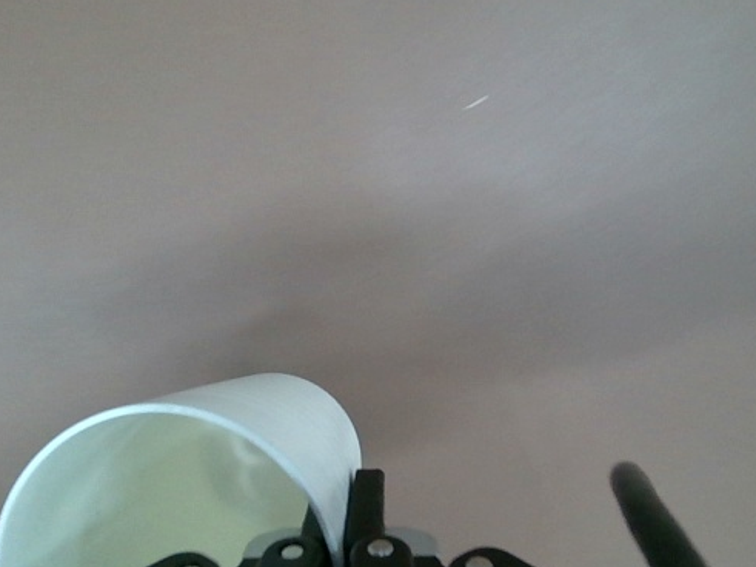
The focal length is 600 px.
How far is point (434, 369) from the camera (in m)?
0.303
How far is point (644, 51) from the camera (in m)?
0.276
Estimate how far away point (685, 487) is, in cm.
30.1
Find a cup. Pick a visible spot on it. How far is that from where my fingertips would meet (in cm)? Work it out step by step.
Where the fingertips would meet: at (349, 499), depth ≈ 16.4 cm
Cup: at (216, 466), depth ≈ 19.0 cm
Ahead = object depth - fingertip depth = 19.0 - 16.4 = 2.6 cm
Right of the fingertips ≈ -4.4 cm
Down from the fingertips ≈ -0.1 cm
Distance = √(ahead² + right² + down²) = √(2.6² + (-4.4)² + (-0.1)²) = 5.1 cm
